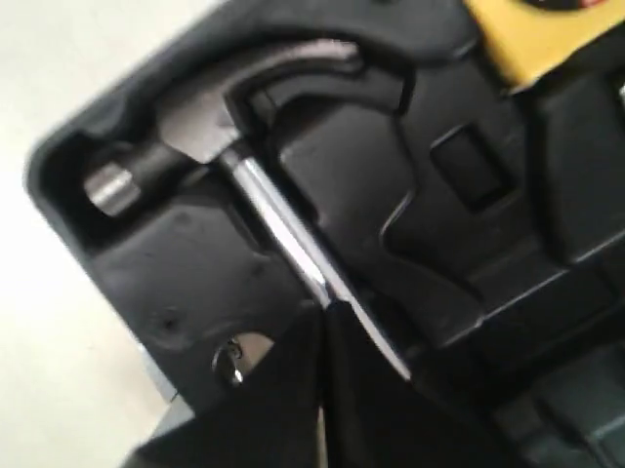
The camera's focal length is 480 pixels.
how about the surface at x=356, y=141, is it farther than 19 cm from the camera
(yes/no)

No.

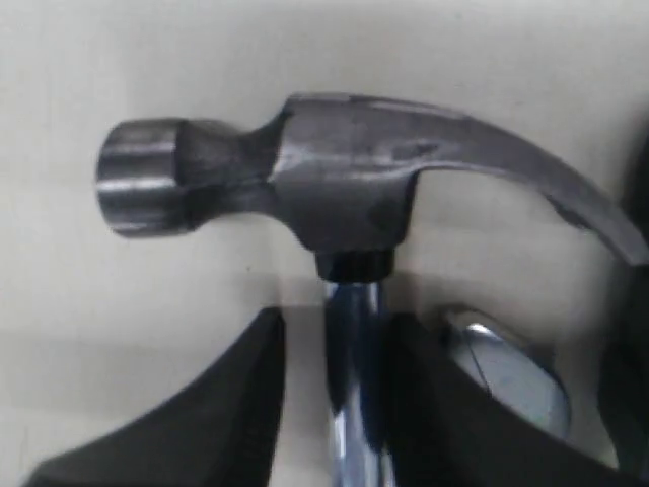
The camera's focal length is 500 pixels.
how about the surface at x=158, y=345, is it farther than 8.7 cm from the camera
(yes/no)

Yes.

